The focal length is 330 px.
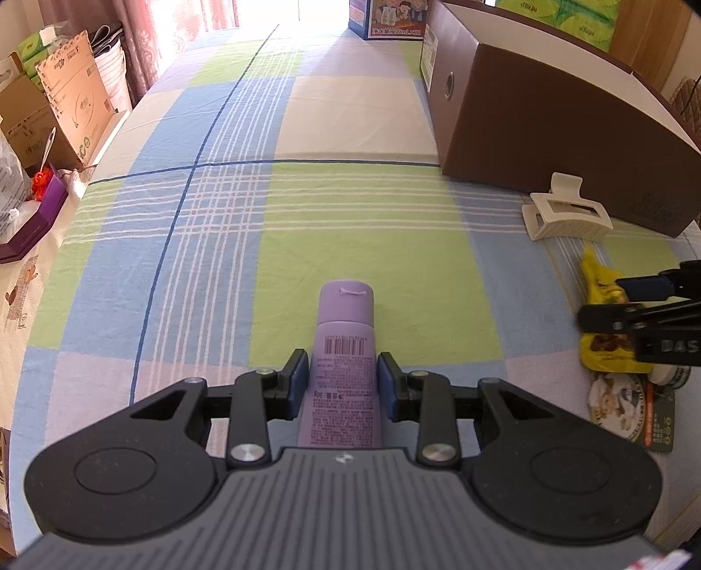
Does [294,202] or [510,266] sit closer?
[510,266]

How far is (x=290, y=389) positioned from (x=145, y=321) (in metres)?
0.13

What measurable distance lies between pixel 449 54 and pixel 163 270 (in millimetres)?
287

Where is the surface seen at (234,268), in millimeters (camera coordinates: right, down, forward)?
(-73, -8, 208)

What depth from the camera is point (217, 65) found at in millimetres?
376

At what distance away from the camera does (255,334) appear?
0.18 meters

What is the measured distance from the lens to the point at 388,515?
0.04m

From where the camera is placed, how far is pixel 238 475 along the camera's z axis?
5.2 cm

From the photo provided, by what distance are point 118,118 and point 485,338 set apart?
1.40m

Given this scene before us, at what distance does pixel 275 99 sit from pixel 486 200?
0.25 metres

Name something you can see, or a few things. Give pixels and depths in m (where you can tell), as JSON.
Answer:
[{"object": "purple tube", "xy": [344, 351], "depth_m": 0.141}, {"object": "small round tin", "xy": [668, 376]}, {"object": "printed card", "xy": [631, 415]}, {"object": "checked tablecloth", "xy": [219, 219], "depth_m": 0.229}]

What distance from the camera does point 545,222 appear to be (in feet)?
0.69

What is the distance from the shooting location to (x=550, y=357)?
0.585 ft

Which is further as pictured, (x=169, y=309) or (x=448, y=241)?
(x=448, y=241)

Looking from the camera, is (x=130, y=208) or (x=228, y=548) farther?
(x=130, y=208)

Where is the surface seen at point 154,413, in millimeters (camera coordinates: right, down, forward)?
(-54, 38, 76)

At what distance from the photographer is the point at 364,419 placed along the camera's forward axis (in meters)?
0.12

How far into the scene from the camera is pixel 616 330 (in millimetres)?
149
